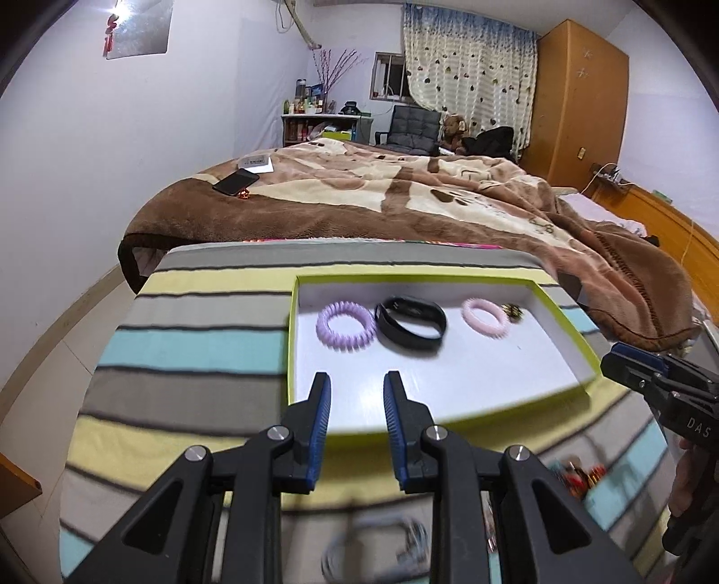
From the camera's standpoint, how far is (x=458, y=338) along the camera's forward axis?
245 mm

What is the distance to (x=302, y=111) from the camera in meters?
2.027

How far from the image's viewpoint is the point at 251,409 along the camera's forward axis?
0.174 meters

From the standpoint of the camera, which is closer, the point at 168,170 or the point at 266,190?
the point at 266,190

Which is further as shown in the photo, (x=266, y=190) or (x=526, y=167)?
(x=526, y=167)

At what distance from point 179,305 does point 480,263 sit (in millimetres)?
386

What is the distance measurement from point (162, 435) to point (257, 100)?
233.9cm

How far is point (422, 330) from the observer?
25.0 cm

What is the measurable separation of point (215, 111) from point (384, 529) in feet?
6.692

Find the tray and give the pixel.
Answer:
[450, 281]

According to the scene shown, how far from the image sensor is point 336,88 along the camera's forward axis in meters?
2.047

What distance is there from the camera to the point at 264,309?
254 millimetres

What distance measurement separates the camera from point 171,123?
1012mm

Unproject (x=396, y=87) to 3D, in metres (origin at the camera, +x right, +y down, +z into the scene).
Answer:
(0.384, -2.083, 1.970)

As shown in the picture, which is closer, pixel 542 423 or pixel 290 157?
pixel 542 423

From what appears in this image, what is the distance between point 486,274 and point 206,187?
71.7 cm

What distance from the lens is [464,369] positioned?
218mm

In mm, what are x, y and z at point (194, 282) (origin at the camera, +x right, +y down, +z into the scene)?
(-183, -30, 275)
